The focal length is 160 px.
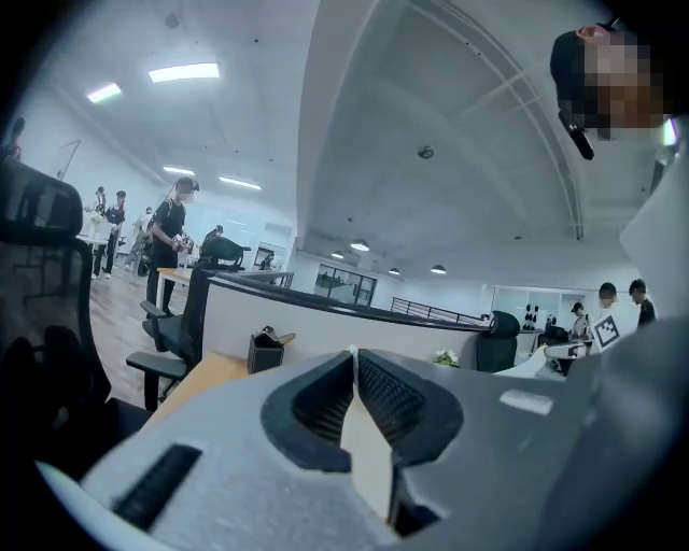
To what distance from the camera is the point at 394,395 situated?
0.071 m

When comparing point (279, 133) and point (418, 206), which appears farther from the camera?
point (418, 206)

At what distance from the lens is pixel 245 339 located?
0.474 metres

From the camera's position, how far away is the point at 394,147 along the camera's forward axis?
2396 mm

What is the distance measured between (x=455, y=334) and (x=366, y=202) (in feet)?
13.395

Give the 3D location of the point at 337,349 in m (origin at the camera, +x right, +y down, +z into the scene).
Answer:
(-0.052, 0.293, 0.580)

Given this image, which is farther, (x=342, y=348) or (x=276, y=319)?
(x=342, y=348)

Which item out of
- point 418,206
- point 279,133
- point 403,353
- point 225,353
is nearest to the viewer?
point 225,353

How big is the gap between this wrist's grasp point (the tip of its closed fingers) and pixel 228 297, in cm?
54.2

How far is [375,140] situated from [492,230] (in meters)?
3.937

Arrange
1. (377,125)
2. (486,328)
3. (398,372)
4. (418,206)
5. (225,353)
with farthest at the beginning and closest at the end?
(418,206) > (377,125) > (486,328) > (225,353) > (398,372)

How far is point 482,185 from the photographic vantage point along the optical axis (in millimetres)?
2486

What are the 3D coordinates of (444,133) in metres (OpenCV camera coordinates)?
(1.426, -2.128, 1.847)

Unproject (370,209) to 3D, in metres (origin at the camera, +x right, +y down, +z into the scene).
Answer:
(0.558, -1.790, 4.448)

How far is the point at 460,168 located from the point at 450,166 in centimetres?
19.2

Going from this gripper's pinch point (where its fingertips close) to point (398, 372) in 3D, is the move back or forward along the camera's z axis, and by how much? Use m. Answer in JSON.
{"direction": "back", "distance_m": 0.036}

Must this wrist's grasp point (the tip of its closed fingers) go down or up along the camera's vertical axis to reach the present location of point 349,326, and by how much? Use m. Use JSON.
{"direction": "down", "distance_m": 0.154}

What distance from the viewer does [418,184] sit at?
10.215 ft

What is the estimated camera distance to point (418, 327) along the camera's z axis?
703mm

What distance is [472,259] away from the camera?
4.952 meters

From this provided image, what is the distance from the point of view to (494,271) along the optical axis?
447.5cm

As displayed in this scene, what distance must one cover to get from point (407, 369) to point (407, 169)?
11.796 ft

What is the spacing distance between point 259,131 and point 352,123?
209.4cm

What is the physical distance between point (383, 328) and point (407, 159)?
10.346ft

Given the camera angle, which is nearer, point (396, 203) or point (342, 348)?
point (342, 348)

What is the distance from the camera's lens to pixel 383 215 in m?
4.624

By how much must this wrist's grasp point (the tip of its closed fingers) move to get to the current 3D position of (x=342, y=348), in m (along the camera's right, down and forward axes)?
(-0.040, 0.238, 0.477)
